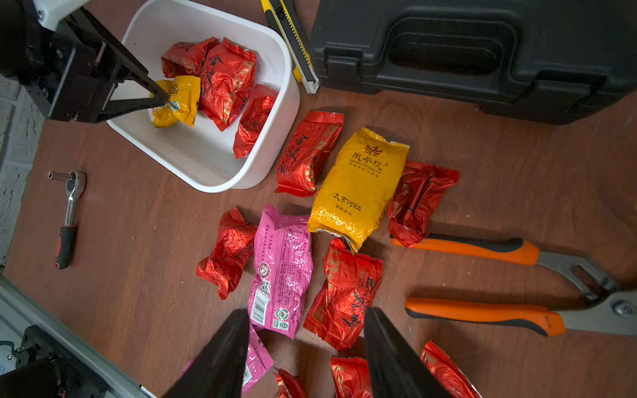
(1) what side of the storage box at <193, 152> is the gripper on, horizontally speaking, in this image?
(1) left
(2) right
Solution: 2
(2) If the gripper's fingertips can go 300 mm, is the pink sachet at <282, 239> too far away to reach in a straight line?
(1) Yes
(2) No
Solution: 2
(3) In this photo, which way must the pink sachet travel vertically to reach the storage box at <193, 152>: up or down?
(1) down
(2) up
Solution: 2
